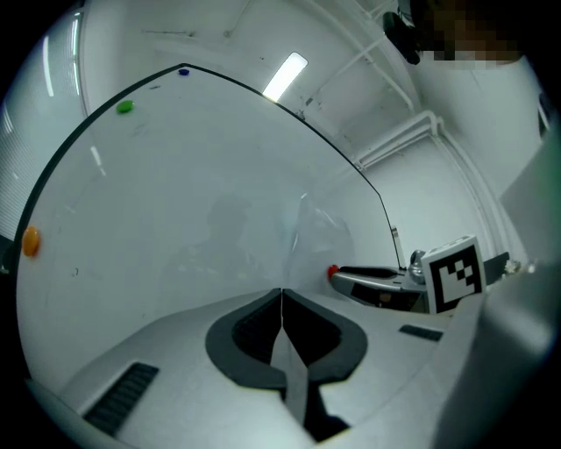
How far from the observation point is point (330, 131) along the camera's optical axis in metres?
2.013

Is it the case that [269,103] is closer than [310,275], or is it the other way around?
[310,275]

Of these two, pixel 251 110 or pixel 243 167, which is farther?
pixel 251 110

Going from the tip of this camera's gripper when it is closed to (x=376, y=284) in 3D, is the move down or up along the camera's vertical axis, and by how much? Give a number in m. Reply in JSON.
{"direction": "down", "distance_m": 0.019}

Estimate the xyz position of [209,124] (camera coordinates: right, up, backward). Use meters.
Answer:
(-0.114, 0.162, -0.169)

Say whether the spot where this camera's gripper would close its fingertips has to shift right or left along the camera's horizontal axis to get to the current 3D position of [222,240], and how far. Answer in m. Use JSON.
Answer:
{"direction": "left", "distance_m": 0.068}

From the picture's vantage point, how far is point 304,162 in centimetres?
28.9

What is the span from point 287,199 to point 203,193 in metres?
0.122

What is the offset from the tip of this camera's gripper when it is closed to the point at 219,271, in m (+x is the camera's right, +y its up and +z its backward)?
(-0.067, 0.008, -0.009)

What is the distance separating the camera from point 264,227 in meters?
0.166

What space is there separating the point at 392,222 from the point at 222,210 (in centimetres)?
215.4

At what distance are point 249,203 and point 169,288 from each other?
0.416ft

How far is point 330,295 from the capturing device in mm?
192

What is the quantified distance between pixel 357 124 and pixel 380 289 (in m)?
2.809

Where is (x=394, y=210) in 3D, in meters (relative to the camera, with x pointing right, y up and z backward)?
(1.638, 0.212, -1.536)

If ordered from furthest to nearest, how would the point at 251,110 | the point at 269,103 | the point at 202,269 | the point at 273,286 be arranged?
the point at 269,103 → the point at 251,110 → the point at 273,286 → the point at 202,269

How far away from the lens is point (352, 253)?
27.6 cm

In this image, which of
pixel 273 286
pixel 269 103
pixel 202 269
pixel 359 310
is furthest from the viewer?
pixel 269 103

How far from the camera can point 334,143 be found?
2206 millimetres

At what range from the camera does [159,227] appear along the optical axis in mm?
99

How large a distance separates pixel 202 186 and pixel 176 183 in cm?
2.9

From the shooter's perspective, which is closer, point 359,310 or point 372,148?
point 359,310

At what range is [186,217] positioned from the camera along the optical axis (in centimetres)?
11.6

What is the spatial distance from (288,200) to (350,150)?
113.22 inches

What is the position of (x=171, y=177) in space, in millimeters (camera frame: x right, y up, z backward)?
(-120, 52, -117)

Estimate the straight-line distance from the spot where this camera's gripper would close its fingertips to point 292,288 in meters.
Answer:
0.055

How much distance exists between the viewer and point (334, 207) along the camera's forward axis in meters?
0.295
